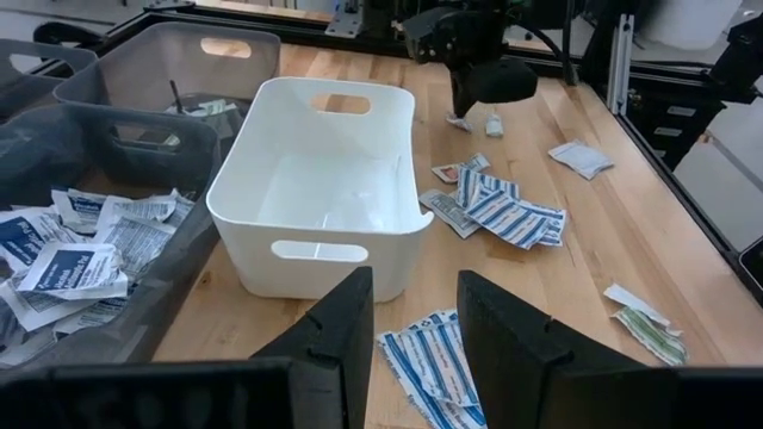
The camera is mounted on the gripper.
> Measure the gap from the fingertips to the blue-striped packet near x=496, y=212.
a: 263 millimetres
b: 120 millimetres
a: 263 millimetres
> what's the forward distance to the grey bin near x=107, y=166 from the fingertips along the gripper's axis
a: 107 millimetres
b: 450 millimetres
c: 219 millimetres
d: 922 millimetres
c: 219 millimetres
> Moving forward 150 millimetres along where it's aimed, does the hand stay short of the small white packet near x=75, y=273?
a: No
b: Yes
a: No
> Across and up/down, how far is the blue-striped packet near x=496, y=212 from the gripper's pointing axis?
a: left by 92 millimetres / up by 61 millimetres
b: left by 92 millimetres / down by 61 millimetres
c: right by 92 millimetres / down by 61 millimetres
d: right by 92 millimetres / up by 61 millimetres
c: right by 92 millimetres / down by 61 millimetres
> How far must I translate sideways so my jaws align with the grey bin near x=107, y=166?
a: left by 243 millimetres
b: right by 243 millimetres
a: left by 243 millimetres
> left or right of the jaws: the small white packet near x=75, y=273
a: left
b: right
a: left
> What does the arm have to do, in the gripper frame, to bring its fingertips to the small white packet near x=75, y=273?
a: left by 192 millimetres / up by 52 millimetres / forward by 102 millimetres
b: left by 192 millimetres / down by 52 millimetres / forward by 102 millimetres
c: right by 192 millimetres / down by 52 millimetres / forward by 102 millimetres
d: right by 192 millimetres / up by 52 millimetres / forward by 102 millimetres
b: left by 192 millimetres / down by 52 millimetres / forward by 102 millimetres
